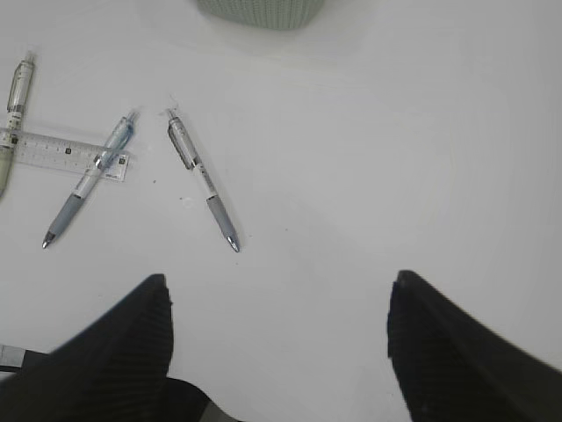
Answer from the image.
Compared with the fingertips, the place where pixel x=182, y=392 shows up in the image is lower.
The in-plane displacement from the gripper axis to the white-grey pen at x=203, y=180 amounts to 6 cm left and 8 cm down.
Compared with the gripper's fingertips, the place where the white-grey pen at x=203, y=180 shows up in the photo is higher.
